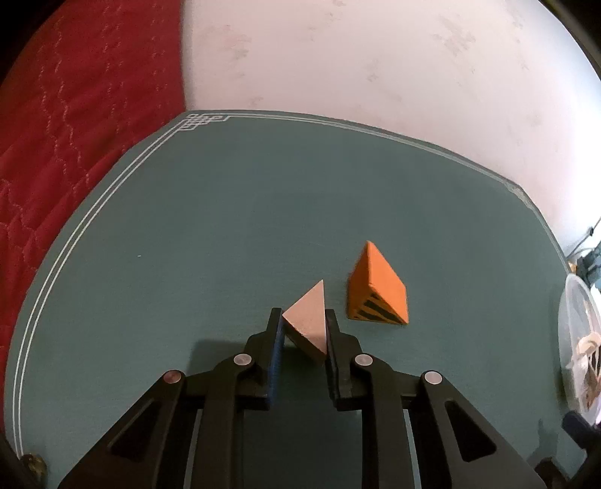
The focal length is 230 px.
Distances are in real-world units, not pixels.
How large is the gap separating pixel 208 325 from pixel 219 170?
0.165 meters

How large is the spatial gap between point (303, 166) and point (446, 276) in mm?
178

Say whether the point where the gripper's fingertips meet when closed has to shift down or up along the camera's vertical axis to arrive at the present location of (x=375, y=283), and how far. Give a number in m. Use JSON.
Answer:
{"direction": "up", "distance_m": 0.020}

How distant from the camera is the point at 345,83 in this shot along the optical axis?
0.326 meters

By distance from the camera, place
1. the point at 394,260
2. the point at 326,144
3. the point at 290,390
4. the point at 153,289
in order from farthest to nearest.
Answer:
the point at 326,144
the point at 394,260
the point at 153,289
the point at 290,390

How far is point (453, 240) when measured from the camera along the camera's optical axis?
0.193m

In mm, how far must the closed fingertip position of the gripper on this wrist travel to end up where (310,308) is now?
26

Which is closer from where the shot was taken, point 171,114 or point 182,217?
point 182,217

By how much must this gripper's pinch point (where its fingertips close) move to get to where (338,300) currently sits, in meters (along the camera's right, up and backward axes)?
(0.024, 0.006, -0.014)

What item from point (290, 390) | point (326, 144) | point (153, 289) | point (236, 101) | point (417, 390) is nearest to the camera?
point (417, 390)

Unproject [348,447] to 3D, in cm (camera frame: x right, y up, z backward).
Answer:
(2.5, -10.1, -8.8)

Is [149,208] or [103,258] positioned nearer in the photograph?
[103,258]

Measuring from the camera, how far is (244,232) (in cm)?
17.2

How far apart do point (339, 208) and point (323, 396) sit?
151mm

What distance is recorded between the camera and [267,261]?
15.8cm

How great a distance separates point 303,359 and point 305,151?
0.757 ft

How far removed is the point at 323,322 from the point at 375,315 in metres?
0.045

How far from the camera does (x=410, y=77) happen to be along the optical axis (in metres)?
0.286

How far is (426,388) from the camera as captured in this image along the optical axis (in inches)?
2.38

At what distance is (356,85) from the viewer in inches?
12.78

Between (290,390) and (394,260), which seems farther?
(394,260)

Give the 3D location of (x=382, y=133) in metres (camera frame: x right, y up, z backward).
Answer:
(0.140, 0.205, -0.336)

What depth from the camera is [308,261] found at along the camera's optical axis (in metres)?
0.161

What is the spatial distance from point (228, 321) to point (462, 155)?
514 millimetres

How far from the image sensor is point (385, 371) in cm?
7.0

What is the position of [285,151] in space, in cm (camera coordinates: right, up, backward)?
(-1.8, 12.4, -25.7)

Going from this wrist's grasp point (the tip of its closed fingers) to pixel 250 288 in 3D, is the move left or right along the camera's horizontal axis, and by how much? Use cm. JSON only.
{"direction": "left", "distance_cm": 3.1}
